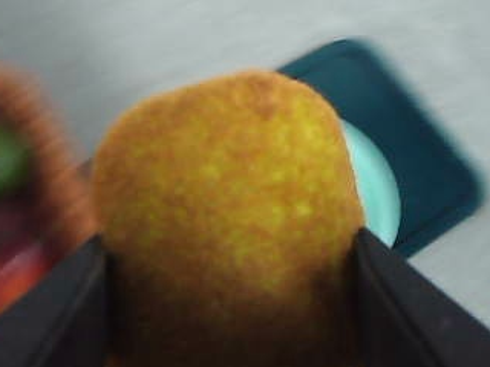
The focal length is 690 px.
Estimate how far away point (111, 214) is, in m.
0.111
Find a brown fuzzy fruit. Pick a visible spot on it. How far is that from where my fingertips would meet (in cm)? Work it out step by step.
Where the fingertips would meet: at (240, 252), depth ≈ 12.3 cm
Brown fuzzy fruit: at (228, 202), depth ≈ 10.4 cm
Forward = object depth − fingertip depth = 10.4 − 12.3 = -1.9 cm
Right of the fingertips ≈ -0.2 cm
Down from the fingertips ≈ -1.2 cm
Total distance = √(forward² + right² + down²) = √((-1.9)² + (-0.2)² + (-1.2)²) = 2.3 cm
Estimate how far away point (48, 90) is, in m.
0.498
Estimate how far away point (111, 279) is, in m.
0.112
